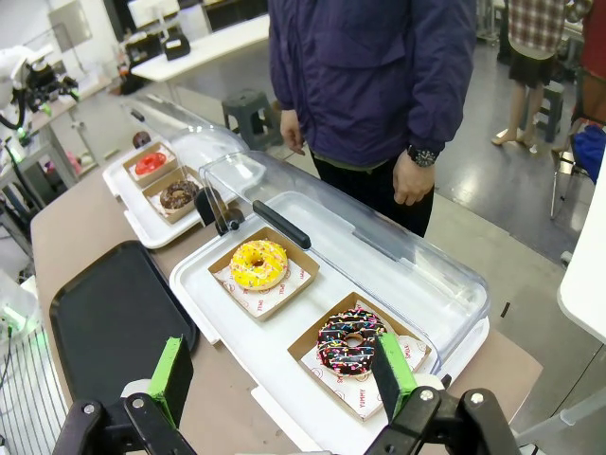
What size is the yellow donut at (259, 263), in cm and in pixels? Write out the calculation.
Actual span ≈ 9.3 cm
Opposite edges: (230, 267), (287, 263)
Span in the image = √((287 - 230)² + (267 - 263)²) = 57 px
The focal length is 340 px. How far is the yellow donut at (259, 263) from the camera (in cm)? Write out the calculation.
Distance from the camera = focal length × actual span / span in the image = 340 × 9.3 / 57 = 55.5 cm
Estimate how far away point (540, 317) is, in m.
1.249
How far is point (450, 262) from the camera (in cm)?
49.5
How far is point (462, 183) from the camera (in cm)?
190.1
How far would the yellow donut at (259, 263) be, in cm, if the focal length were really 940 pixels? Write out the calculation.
Distance from the camera = focal length × actual span / span in the image = 940 × 9.3 / 57 = 153.4 cm
